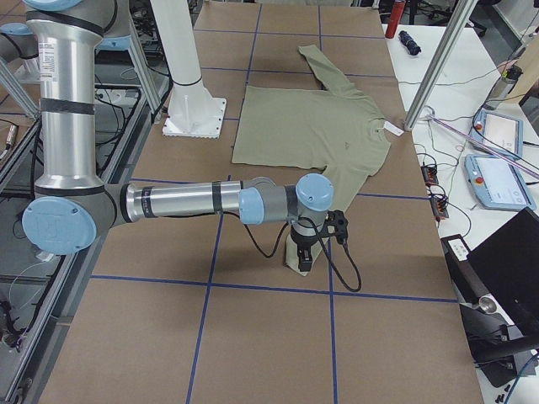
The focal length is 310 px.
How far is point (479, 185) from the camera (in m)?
1.35
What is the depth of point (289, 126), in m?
1.45
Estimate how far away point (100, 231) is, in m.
0.64
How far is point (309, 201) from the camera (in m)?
0.61
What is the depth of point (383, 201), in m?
1.22
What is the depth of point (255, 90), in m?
1.60
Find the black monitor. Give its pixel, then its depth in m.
(507, 262), 0.864 m
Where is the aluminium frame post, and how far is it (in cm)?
(461, 13), 102.0 cm
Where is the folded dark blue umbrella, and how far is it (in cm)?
(406, 39), 204.0 cm
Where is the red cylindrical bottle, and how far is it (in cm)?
(397, 13), 197.8 cm
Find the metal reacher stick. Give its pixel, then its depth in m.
(480, 143), 1.503 m
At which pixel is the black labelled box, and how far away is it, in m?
(470, 289), 1.065 m
